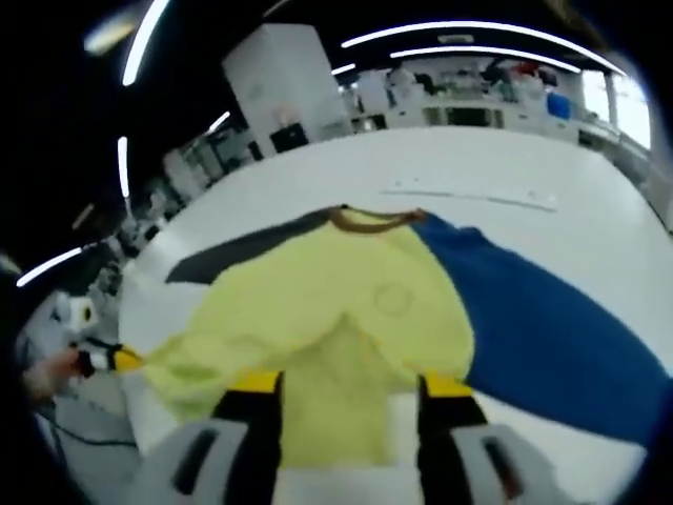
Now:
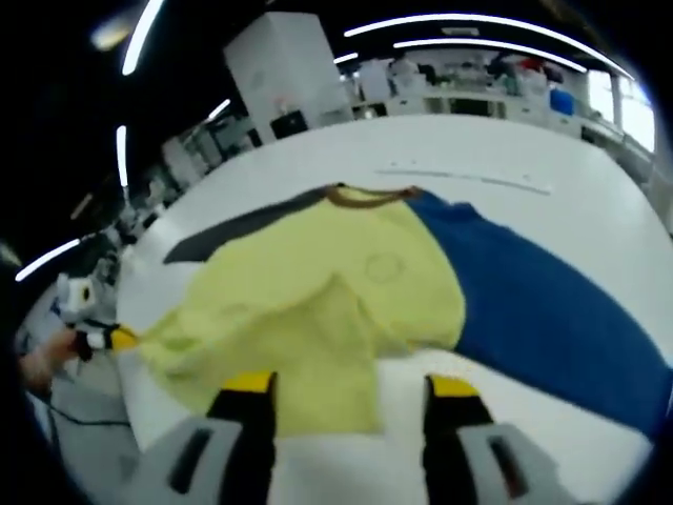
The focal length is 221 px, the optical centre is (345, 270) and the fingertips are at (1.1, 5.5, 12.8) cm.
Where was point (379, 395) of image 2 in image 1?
[389, 430]
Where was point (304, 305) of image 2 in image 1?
[312, 337]
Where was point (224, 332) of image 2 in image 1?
[230, 362]
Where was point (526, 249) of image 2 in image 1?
[534, 276]
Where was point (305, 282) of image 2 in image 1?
[313, 313]
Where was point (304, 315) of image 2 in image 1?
[312, 346]
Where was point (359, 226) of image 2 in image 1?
[365, 253]
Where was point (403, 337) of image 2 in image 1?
[413, 373]
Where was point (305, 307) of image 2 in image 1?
[313, 339]
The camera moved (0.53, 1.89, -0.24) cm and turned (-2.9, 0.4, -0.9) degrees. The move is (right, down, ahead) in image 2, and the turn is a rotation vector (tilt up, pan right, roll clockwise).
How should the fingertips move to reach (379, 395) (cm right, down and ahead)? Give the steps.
Same point in image 1: (389, 430)
Lens distortion: too large to triangulate
Depth by eye ≈ 12.7 cm
Right of the camera ≈ 2.2 cm
Down from the camera ≈ 8.1 cm
From the fingertips = (right, down, depth) - fingertips = (2.2, 8.1, 12.7) - (1.1, 5.5, 12.8) = (1.1, 2.6, -0.1) cm
Is that point where the fingertips would close? no
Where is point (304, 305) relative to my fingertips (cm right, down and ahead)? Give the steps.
Same point in image 1: (312, 337)
Lens distortion: too large to triangulate
Depth by eye ≈ 18.0 cm
Right of the camera = (x - centre x) × depth / focal length = (304 - 345) × 18.0 / 221 = -3.3 cm
Down from the camera = (y - centre y) × depth / focal length = (305 - 270) × 18.0 / 221 = 2.9 cm
From the fingertips = (right, down, depth) - fingertips = (-3.3, 2.9, 18.0) - (1.1, 5.5, 12.8) = (-4.4, -2.6, 5.2) cm
Is that point where the fingertips would close? no
